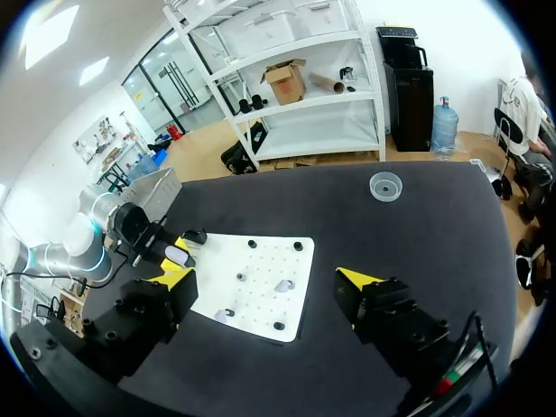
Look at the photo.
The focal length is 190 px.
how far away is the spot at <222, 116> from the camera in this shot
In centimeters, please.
about 344.7 centimeters
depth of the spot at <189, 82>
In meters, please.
about 2.851 meters
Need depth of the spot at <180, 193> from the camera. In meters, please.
about 0.555 meters
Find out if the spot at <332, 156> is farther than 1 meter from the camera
yes
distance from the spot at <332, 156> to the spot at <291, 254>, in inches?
about 57.6 inches
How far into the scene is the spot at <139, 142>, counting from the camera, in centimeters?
about 331.1 centimeters
